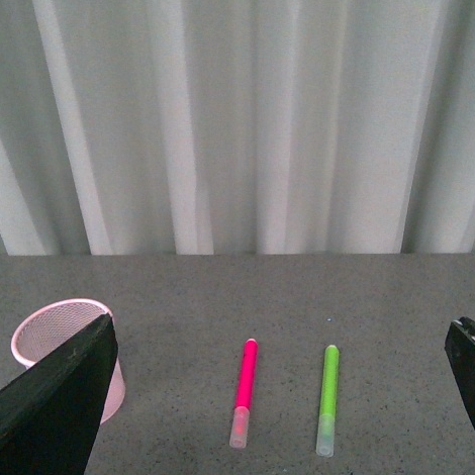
Operator: Which way does the green pen seen at 329,372 slide in the picture if it's pulled away from the pink pen seen at 247,374, right or left?
A: left
B: right
Robot: B
Operator: In a mirrored, selfie-style preview of this shot, which way from the green pen seen at 329,372 is the pink pen seen at 247,374: right or left?
A: right
B: left
Robot: A
